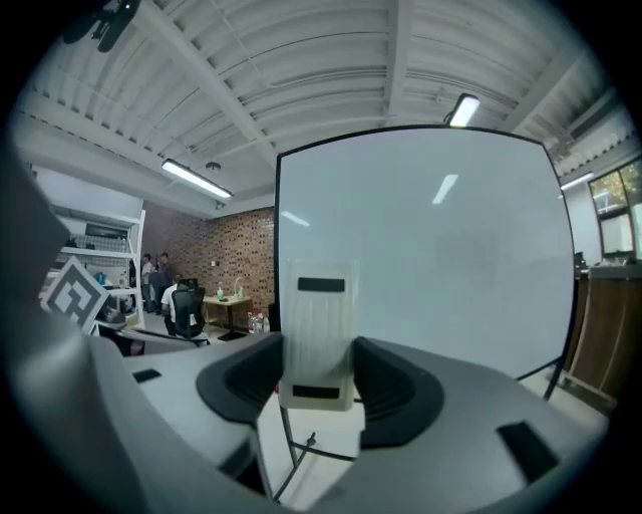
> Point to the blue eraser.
No blue eraser in this image.
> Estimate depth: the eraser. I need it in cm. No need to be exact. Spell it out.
Ten centimetres.
